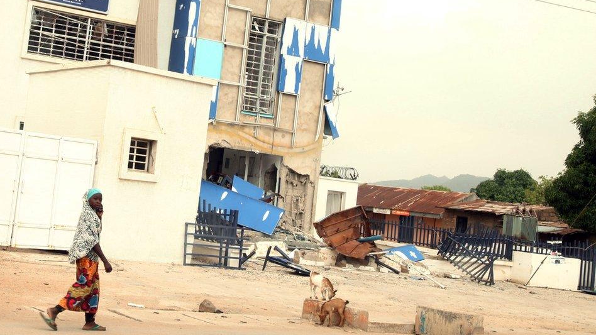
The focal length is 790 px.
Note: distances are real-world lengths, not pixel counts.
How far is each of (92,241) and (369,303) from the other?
26.8ft

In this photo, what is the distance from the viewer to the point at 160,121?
705 inches

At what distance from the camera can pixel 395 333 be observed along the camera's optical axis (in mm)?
12069

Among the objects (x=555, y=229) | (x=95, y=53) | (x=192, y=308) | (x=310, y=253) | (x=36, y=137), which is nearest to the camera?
(x=192, y=308)

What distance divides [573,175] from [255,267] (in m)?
22.4

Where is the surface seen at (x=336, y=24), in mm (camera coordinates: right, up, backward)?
(1462, 5422, -29840)

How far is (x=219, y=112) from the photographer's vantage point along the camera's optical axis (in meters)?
27.8

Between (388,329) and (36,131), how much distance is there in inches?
436

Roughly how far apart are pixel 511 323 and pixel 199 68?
1533cm

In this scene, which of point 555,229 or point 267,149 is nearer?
point 267,149

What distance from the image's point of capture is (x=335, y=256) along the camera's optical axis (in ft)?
74.5

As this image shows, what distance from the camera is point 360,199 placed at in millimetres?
60609

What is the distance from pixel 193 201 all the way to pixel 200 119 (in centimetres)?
194

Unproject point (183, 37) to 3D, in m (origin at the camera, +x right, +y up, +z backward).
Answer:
(-3.94, 4.47, -27.13)

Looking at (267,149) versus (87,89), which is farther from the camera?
(267,149)

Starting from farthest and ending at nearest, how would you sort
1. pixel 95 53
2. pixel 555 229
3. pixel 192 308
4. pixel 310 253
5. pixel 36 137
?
pixel 555 229, pixel 95 53, pixel 310 253, pixel 36 137, pixel 192 308

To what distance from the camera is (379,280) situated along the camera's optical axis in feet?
67.0

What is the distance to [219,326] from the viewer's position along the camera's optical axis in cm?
1048

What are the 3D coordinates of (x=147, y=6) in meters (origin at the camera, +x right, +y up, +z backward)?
(-5.06, 5.41, -26.56)

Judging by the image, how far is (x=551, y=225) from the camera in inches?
1619

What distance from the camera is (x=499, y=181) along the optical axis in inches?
3038

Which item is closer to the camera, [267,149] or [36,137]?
[36,137]

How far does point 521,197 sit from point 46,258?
208 ft
